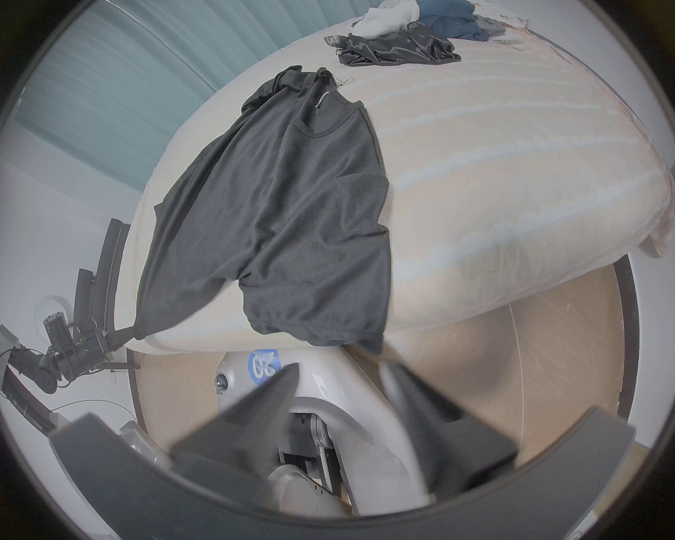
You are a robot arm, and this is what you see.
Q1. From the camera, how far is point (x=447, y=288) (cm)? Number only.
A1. 12.9

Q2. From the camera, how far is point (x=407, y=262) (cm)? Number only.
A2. 13.4

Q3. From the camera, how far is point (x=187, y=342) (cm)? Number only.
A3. 24.9

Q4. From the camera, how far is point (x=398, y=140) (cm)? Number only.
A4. 16.0

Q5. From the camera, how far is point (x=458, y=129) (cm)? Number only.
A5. 13.8

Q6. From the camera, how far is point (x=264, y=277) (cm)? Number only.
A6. 16.7

